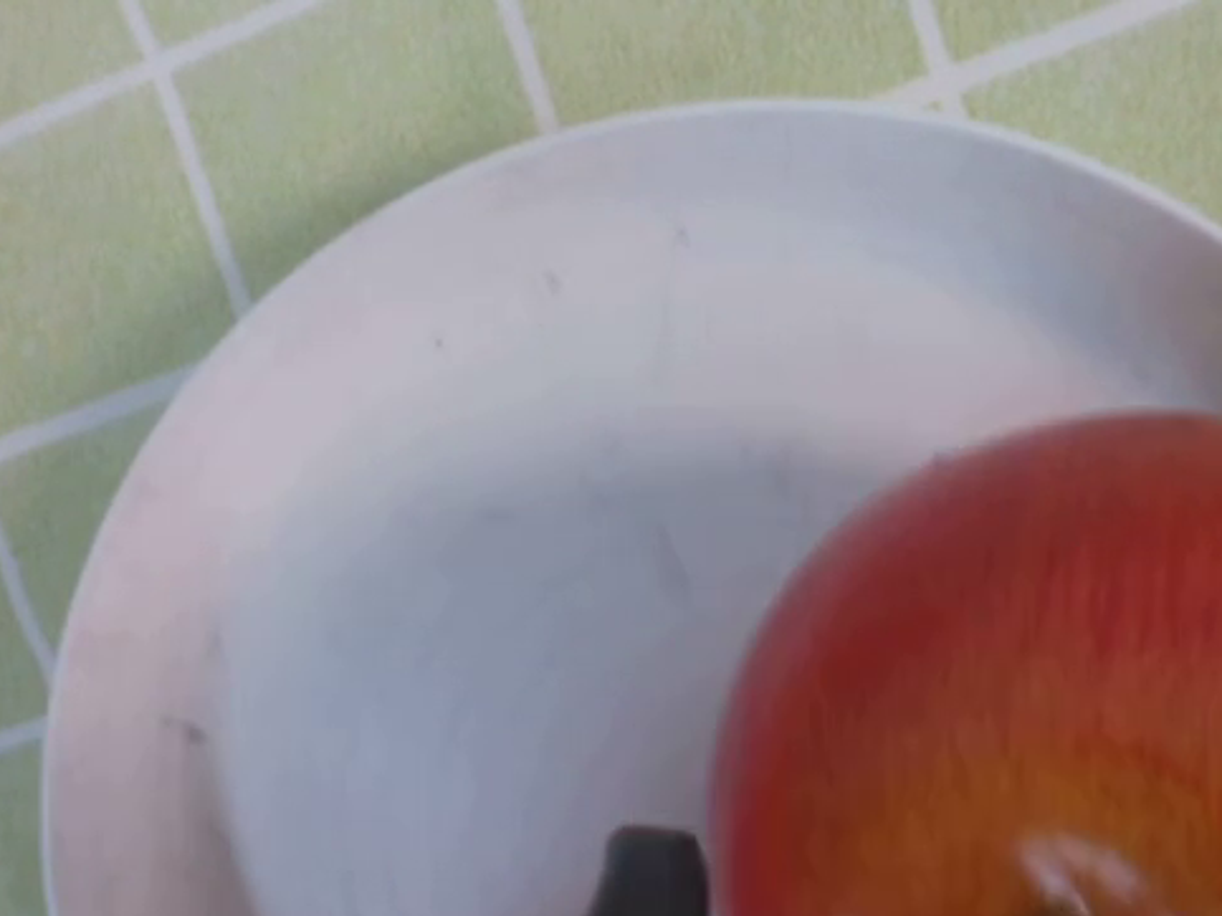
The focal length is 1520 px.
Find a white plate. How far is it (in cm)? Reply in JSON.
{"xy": [461, 525], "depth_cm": 20.7}
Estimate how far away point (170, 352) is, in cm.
21.6
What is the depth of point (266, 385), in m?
0.20
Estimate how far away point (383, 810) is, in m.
0.22
